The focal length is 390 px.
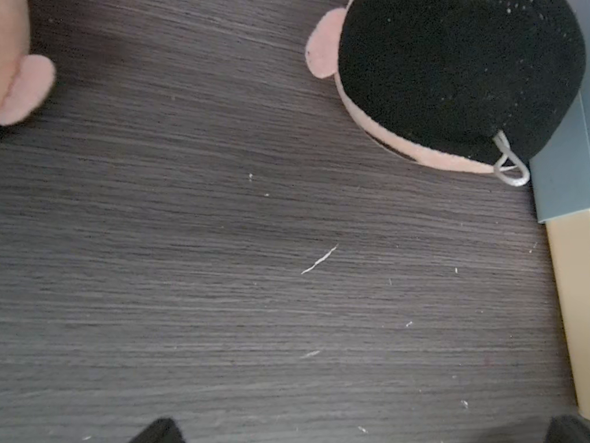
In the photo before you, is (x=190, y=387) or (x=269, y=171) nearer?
(x=190, y=387)

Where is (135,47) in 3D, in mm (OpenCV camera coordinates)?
(-81, -86, 221)

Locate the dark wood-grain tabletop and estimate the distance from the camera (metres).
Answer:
(213, 278), 0.205 metres

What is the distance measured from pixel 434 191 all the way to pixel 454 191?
0.046ft

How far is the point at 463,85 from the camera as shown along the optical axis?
0.470 feet

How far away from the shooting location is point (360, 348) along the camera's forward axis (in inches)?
8.15

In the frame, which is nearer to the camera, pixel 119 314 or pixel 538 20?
pixel 538 20

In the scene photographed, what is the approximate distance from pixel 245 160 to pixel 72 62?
0.309ft

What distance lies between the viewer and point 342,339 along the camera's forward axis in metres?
0.207

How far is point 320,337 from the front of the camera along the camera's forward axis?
206 millimetres

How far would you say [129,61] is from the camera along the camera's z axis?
0.219 m

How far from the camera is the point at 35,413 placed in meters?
0.187

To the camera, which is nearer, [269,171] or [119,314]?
[119,314]

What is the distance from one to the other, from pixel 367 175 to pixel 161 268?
0.390 feet

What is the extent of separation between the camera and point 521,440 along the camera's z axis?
20.7 centimetres

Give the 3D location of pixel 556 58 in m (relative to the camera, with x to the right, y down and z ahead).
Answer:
(0.106, -0.062, 0.142)

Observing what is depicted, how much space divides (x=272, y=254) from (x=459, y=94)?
0.118 m

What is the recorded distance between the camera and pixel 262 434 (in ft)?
0.638
